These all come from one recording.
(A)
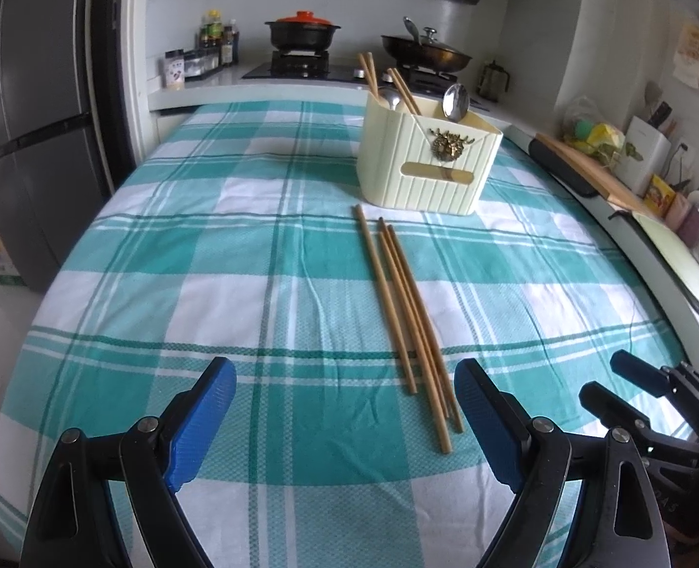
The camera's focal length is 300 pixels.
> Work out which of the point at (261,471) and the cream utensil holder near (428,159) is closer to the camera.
the point at (261,471)
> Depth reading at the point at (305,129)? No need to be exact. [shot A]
Maybe 540 mm.
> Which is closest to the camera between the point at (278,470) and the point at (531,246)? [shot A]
The point at (278,470).
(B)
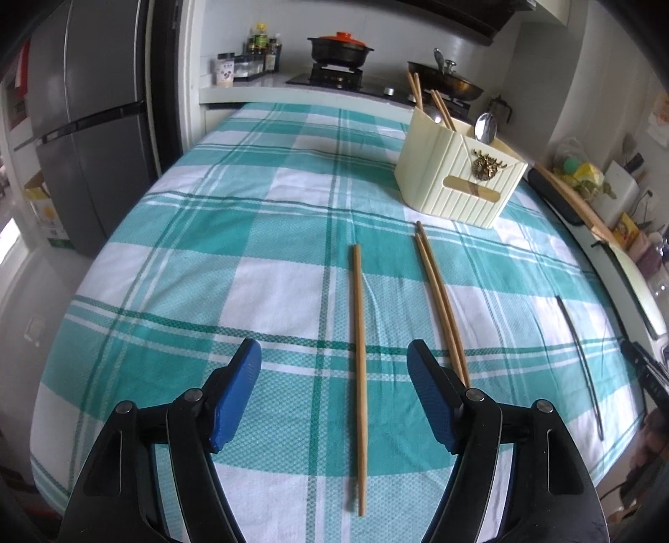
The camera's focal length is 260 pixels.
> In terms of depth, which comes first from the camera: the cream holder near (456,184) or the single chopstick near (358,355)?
Looks like the single chopstick.
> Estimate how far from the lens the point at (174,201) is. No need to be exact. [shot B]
I'd say 269 mm.
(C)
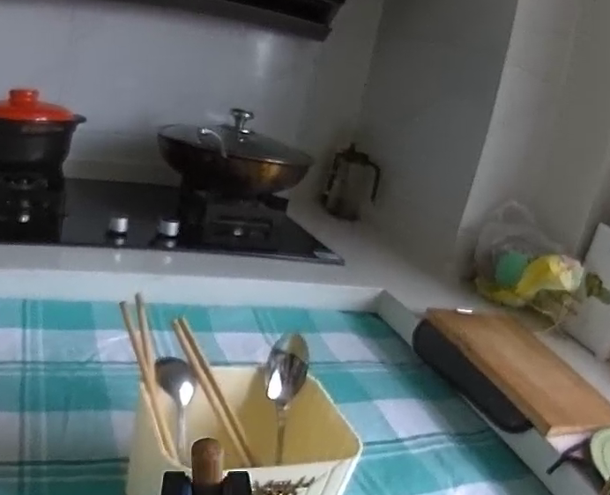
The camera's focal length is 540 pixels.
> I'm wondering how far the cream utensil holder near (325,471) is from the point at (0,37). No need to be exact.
It's about 1142 mm.
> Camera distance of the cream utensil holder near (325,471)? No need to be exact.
379 mm, roughly.
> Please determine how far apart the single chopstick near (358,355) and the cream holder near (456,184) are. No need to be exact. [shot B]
My estimate is 252 mm.
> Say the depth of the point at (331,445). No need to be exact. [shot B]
Looks like 139 mm.
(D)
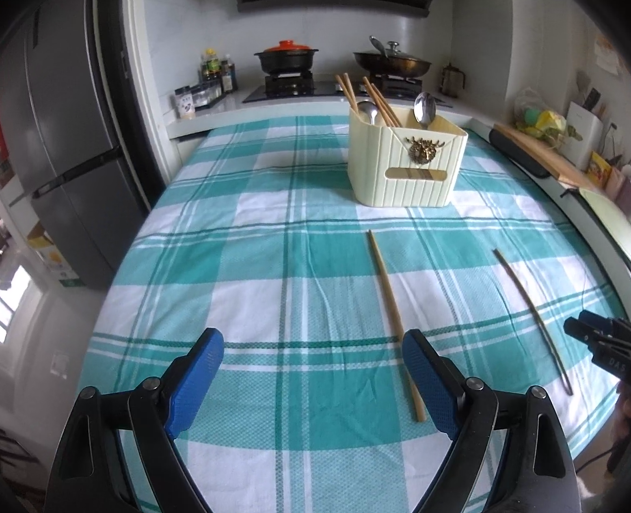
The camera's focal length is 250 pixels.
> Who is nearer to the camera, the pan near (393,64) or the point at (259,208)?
Looks like the point at (259,208).
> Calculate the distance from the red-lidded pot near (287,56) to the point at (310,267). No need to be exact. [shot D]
roughly 852 mm
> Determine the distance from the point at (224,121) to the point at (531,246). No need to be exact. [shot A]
About 625 mm.
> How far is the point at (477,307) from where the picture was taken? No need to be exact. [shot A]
Roughly 277 mm.
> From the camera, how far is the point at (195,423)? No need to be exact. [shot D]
Around 162 mm.
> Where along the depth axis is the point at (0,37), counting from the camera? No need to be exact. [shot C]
Around 1024 mm.
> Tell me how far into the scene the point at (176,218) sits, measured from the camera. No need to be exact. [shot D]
Looks like 358 mm.
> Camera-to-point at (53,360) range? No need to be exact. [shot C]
About 595 mm.
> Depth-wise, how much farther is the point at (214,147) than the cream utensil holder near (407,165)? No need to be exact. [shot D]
258 mm farther.
